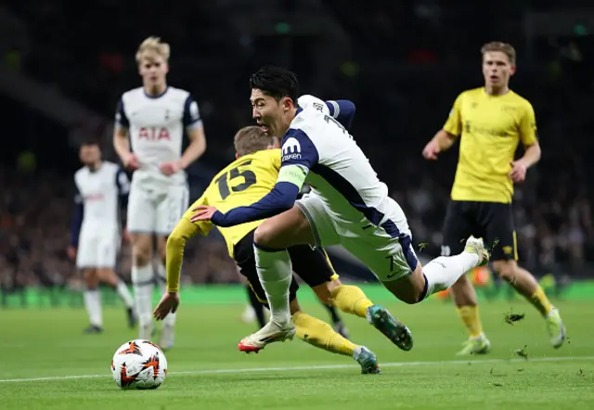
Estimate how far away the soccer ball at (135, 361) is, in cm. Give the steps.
Endpoints: (111, 364), (167, 364)
Actual size ≈ 31.8 cm
Apparent size = 167 - 111 = 56 px
Focal length ≈ 2270 px
Distance from the camera = focal length * actual size / apparent size = 2270 * 31.8 / 56 = 1289.0 cm
